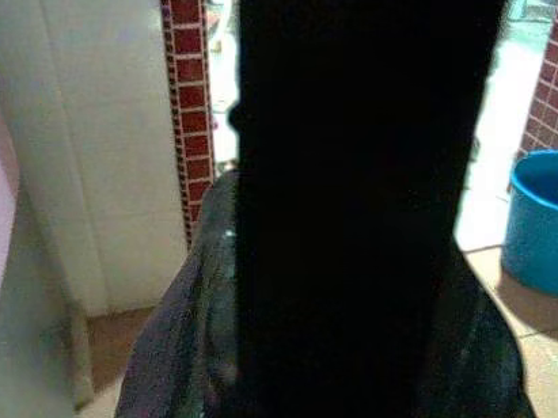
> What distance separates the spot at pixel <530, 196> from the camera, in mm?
1160 millimetres.
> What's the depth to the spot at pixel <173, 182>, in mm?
1056 millimetres.
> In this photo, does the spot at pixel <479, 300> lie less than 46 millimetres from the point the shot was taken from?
Nope.
